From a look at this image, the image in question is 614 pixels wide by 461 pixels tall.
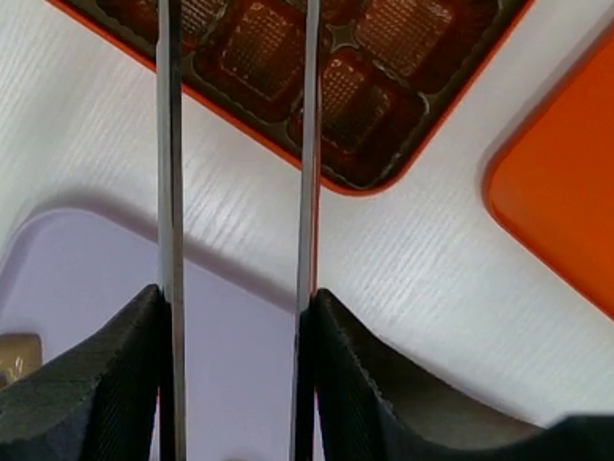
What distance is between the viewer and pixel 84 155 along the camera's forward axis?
0.938 ft

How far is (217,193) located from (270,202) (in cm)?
2.6

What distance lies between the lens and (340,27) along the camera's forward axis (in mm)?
263

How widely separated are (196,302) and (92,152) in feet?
0.293

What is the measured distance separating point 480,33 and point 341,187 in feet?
0.244

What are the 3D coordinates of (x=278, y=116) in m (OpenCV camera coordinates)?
(-0.012, -0.048, 0.258)

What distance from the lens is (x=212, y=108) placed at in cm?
22.7

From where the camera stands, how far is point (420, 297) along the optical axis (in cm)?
31.1

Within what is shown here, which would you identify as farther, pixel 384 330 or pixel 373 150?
pixel 384 330

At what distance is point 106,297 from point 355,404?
0.244 m

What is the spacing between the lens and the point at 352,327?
12.4cm

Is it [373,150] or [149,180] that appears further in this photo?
[149,180]

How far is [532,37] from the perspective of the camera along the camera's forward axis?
27.8 centimetres

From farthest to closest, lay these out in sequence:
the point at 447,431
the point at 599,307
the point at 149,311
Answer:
the point at 599,307 → the point at 149,311 → the point at 447,431

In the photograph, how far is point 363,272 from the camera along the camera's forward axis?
30.7 cm

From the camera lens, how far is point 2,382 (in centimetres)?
31.2

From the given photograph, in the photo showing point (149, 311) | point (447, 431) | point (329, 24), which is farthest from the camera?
point (329, 24)

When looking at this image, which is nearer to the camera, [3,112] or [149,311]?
[149,311]

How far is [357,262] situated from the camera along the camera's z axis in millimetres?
305

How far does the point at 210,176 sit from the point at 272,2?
0.272 feet

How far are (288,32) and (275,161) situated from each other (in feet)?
0.193

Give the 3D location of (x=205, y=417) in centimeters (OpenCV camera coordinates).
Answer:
(-5.4, 9.9, 32.4)

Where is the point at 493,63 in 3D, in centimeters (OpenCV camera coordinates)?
(8.2, -7.4, 28.1)
